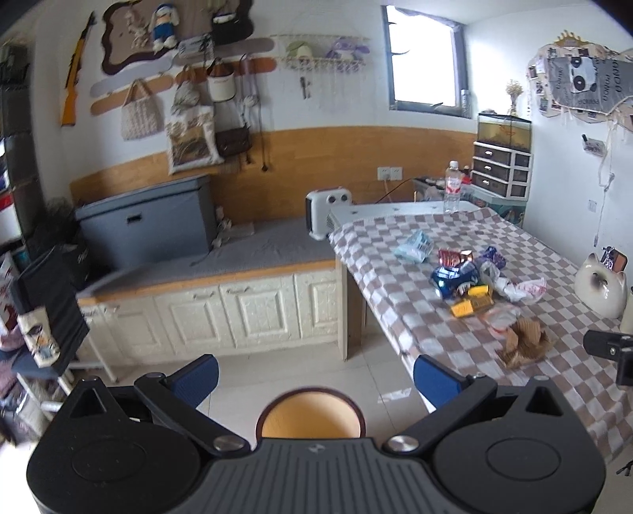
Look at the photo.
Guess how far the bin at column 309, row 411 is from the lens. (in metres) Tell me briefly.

Approximately 0.73 metres.

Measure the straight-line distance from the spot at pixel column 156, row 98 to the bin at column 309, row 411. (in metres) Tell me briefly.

My estimate is 1.75 metres.

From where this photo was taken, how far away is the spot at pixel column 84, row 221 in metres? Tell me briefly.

Roughly 1.16 metres.

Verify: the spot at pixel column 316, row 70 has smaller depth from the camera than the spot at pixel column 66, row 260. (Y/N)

N

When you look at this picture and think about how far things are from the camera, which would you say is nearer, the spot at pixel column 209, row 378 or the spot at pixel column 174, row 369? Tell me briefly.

I'd say the spot at pixel column 209, row 378.

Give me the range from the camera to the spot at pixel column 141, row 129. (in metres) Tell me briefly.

I'd estimate 1.29 metres.

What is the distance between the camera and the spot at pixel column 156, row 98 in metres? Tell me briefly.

It's 1.25 metres away.

